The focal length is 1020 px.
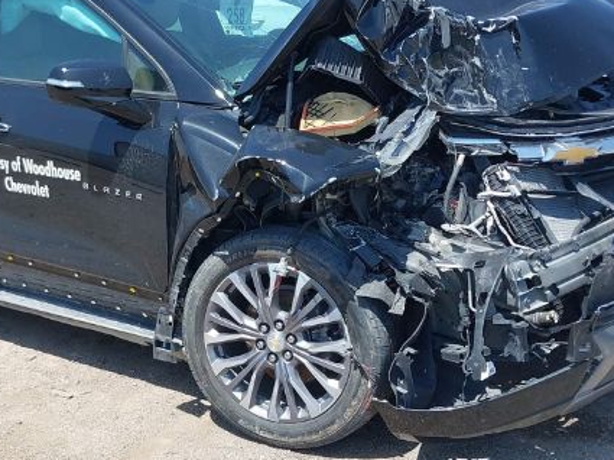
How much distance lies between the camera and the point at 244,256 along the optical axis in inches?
157

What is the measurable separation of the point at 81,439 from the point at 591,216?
2251mm

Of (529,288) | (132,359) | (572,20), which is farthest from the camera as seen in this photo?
(132,359)

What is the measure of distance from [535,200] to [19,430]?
238cm

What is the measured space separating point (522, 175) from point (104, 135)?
1740mm

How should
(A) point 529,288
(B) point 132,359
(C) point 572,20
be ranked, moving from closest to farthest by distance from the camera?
(A) point 529,288 → (C) point 572,20 → (B) point 132,359

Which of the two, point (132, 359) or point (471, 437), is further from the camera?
point (132, 359)

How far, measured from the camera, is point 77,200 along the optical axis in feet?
14.7

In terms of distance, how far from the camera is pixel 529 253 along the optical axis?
3.59m

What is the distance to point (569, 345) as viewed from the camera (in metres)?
3.59

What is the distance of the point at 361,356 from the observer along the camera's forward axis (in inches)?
149

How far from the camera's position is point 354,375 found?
12.6 ft

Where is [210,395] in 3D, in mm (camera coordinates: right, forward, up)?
(-399, 4201, -683)

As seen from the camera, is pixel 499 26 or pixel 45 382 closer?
pixel 499 26

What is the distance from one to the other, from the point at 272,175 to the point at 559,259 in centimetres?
104

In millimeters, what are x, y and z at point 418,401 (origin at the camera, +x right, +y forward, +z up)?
(394, 3720, -613)

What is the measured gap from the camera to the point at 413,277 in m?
3.61

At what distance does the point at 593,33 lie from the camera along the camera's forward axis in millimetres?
4234

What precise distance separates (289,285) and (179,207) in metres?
0.58

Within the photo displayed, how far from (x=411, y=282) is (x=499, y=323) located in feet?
1.07

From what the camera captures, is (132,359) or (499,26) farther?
(132,359)

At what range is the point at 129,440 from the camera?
14.0ft

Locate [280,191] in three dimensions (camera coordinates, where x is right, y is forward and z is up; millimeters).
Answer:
(-101, 3927, 146)
